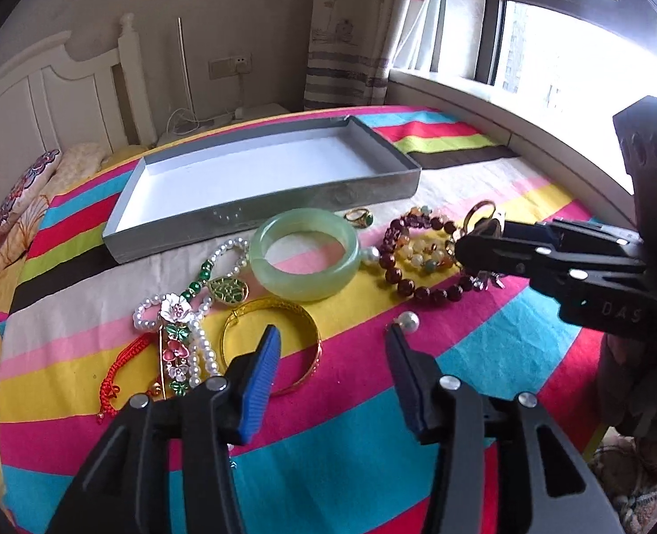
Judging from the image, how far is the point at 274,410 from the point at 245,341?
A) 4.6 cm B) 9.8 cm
A

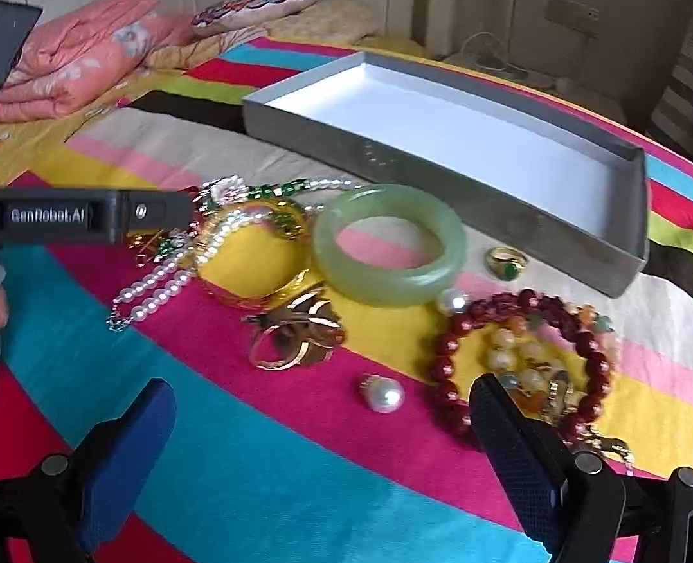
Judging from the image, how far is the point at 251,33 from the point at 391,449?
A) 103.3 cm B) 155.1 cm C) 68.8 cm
A

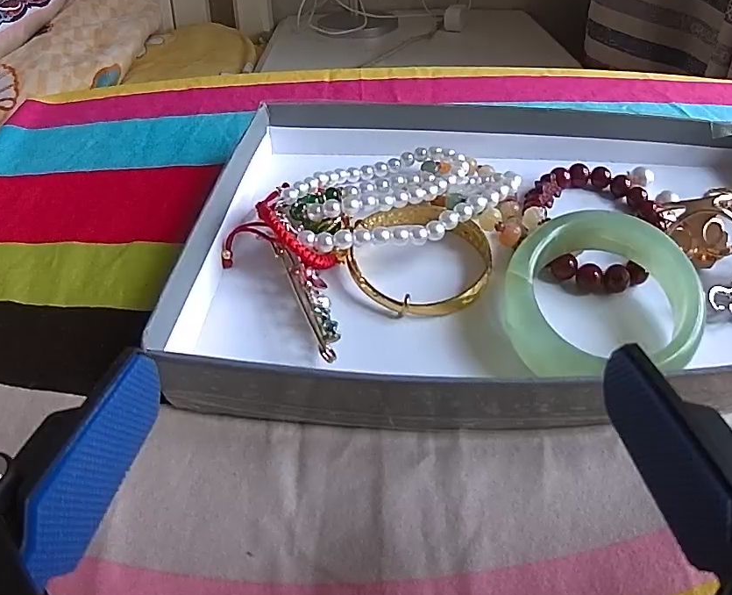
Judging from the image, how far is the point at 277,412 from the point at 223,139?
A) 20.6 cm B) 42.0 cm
A

